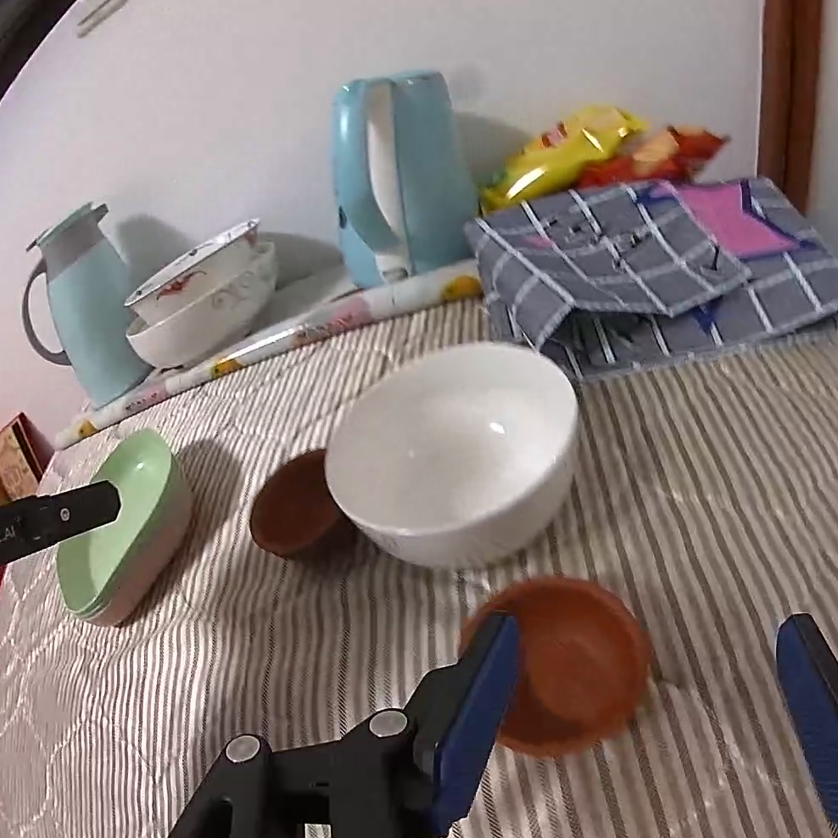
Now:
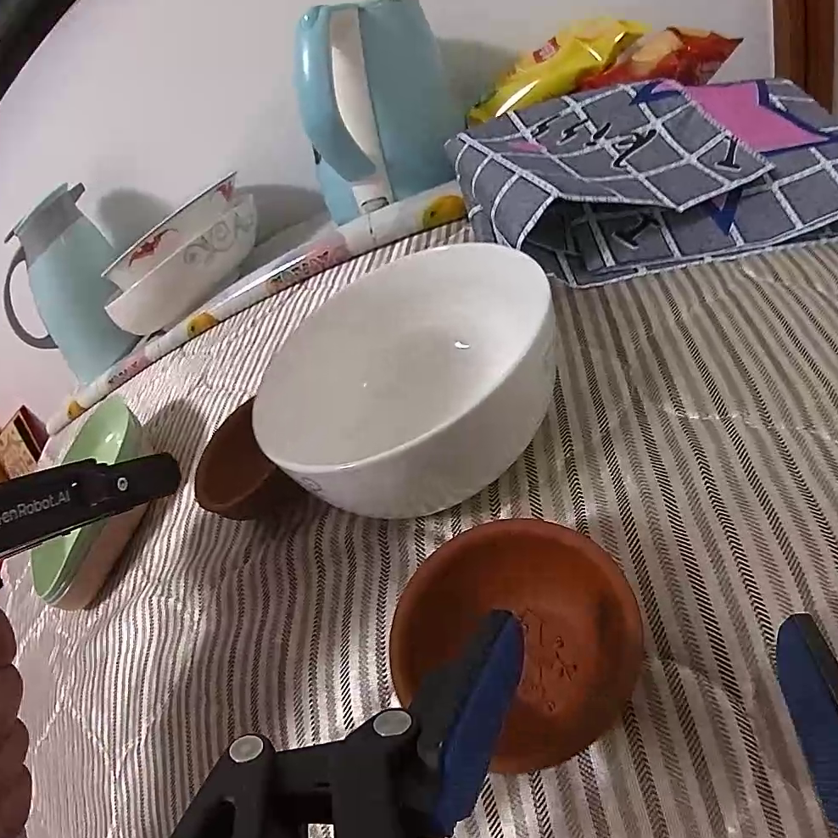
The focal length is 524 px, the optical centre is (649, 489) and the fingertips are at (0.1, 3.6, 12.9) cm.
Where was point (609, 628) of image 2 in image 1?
[619, 657]
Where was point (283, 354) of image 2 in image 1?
[345, 421]
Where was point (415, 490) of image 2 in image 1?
[464, 549]
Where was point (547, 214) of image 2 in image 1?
[564, 320]
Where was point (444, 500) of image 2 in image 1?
[484, 558]
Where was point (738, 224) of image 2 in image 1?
[718, 325]
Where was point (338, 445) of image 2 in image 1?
[401, 510]
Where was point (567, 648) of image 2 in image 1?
[586, 671]
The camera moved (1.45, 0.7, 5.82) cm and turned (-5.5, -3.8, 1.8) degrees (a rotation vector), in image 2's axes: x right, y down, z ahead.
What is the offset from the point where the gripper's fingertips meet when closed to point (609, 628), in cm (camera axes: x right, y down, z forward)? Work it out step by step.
In image 1: (619, 657)
Lens distortion: small
Without the rotation = (619, 657) rotated by (5.5, 3.8, -1.8) degrees = (658, 603)
Disparity in x = 658 - 609 = 49 px
Pixels from centre = 658 - 649 = 9 px
Depth = (focal length · move right - pixels from centre · move ahead) / disparity = (524 · 1.45 - 9 · 5.82) / 49 = (759.8 - 52.38) / 49 = 707.42 / 49 = 14.4 cm
Right of the camera = (x - centre x) · depth / focal length = (609 - 649) · 14.4 / 524 = -1.1 cm
Down from the camera = (y - centre y) · depth / focal length = (628 - 489) · 14.4 / 524 = 3.8 cm
Offset = (right, down, depth) - fingertips = (-1.1, 3.8, 14.4) - (0.1, 3.6, 12.9) = (-1.2, 0.2, 1.5) cm
Would closing now pinch that exact spot? maybe
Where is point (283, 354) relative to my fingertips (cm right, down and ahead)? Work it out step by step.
In image 1: (345, 421)
Lens distortion: too large to triangulate
Estimated depth ≈ 17.1 cm
Right of the camera ≈ -15.0 cm
Down from the camera ≈ -5.5 cm
Offset = (right, down, depth) - fingertips = (-15.0, -5.5, 17.1) - (0.1, 3.6, 12.9) = (-15.1, -9.1, 4.2) cm
Would closing now pinch that exact spot? no
